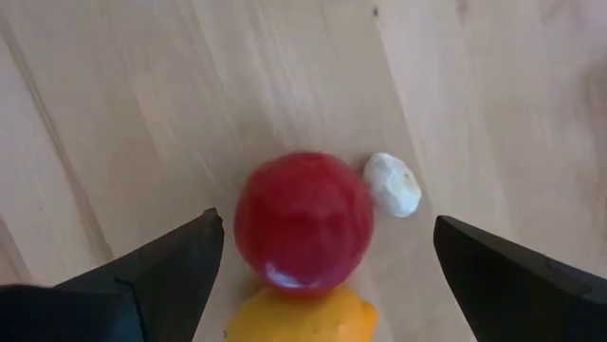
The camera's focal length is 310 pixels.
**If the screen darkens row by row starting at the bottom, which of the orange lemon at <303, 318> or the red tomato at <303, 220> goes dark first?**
The orange lemon.

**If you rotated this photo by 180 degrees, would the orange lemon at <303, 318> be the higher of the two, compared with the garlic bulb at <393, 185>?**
Yes.

